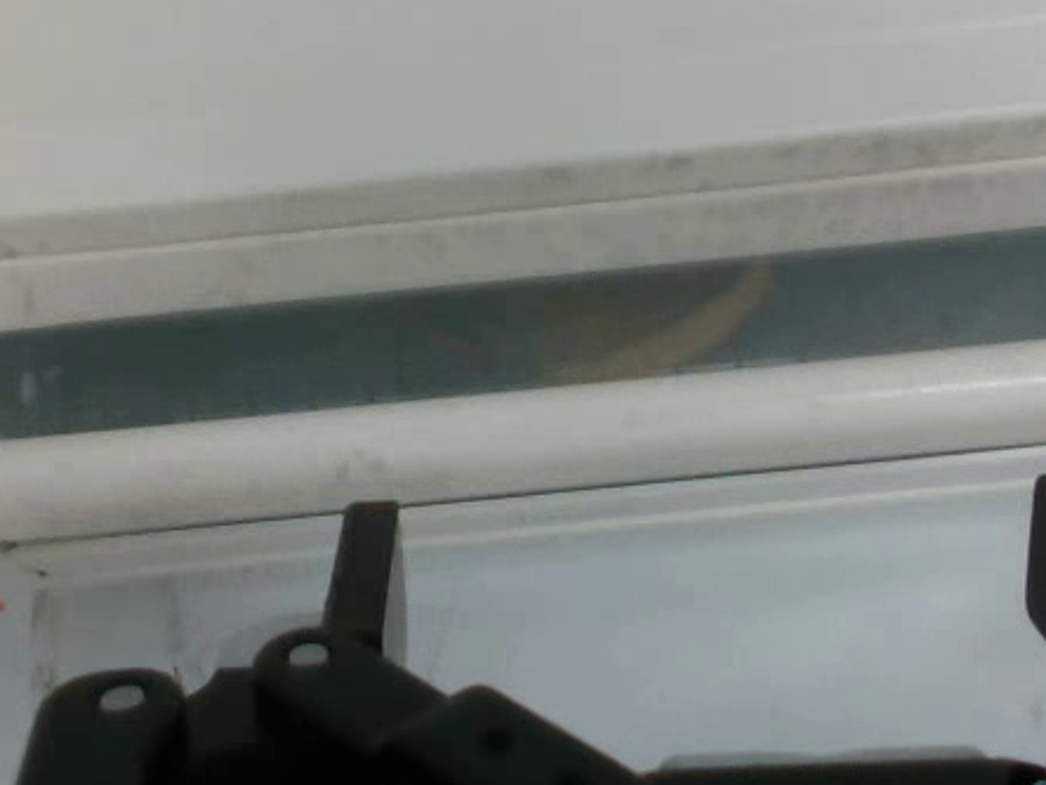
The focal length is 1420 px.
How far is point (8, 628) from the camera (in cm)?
59.1
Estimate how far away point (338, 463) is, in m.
0.297
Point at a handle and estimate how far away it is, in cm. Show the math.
Pixel: (472, 439)
Edges: (478, 397), (487, 495)
Span in the image = √((487 − 478)² + (495 − 397)²) = 98 px
True span ≈ 2.1 cm
Distance = focal length × true span ÷ span in the image = 1420 × 2.1 ÷ 98 = 30.4 cm
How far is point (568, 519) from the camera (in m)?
0.573
